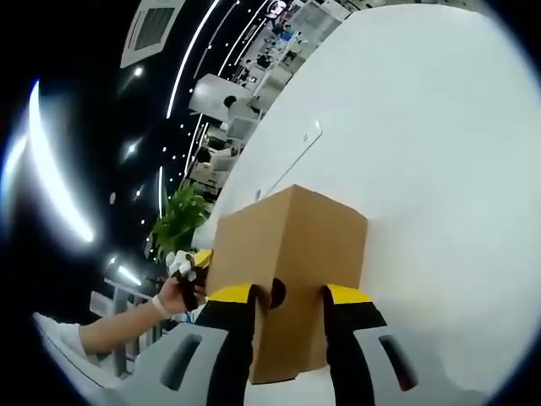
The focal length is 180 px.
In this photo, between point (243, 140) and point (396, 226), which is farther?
point (243, 140)

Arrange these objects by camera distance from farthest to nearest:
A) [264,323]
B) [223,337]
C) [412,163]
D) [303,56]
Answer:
[303,56] > [412,163] > [264,323] > [223,337]

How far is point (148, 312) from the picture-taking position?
26.8 cm

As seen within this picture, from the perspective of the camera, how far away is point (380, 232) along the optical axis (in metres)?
0.149

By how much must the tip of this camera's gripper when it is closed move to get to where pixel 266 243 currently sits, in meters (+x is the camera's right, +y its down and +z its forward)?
(-0.023, -0.028, 0.002)

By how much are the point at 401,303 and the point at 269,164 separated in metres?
0.463

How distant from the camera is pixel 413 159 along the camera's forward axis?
0.133 metres

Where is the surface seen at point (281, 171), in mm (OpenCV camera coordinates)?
(-3, -82, 407)

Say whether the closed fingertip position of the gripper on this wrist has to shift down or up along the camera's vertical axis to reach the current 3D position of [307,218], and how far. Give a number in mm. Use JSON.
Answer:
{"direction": "up", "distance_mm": 47}

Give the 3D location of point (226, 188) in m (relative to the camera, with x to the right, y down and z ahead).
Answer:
(-0.375, -0.125, 1.166)

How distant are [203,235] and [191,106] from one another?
5631 mm

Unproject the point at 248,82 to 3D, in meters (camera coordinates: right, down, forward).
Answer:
(-1.050, -3.896, 4.548)

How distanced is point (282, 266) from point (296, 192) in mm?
52

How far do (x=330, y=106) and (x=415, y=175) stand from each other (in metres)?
0.245

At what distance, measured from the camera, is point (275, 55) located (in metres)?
3.780

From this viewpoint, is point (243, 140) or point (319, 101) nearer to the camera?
point (319, 101)

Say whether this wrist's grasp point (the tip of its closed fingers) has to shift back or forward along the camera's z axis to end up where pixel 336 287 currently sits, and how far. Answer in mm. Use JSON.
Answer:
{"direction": "back", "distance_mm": 21}

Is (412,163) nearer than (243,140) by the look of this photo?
Yes

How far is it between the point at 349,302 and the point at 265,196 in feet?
1.223

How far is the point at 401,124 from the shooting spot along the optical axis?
0.152m

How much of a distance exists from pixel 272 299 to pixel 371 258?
10.2 cm

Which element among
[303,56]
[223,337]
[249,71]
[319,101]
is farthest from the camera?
[249,71]

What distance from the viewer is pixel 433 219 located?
10.5 centimetres

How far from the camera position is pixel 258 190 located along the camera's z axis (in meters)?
0.509

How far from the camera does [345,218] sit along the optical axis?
0.471ft

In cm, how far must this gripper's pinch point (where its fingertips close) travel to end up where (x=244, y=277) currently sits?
4.7

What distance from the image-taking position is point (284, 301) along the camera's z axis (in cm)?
10.2
